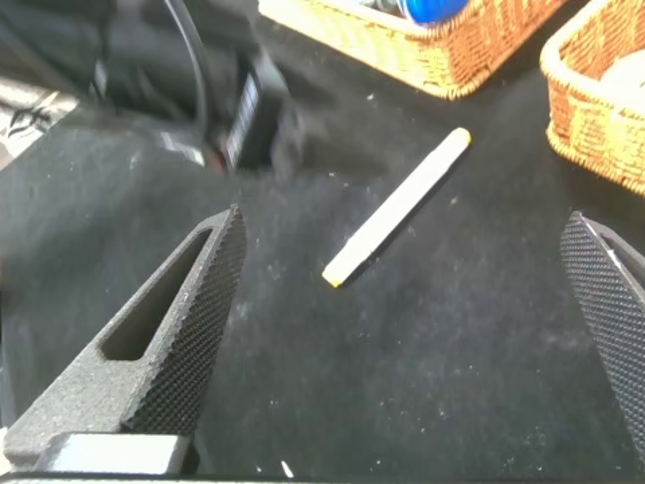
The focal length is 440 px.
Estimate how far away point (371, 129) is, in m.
0.390
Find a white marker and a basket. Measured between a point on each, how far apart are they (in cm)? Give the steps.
White marker: pixel (425, 175), depth ≈ 32.9 cm
Basket: pixel (444, 58), depth ≈ 33.7 cm
Offset in the image plane ≈ 9.3 cm
Depth offset = 33.7 − 32.9 = 0.8 cm
Straight-line distance = √(offset in the image plane² + depth offset²) = √(9.3² + 0.8²) = 9.3 cm
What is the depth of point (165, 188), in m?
0.469
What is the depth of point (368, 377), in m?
0.274
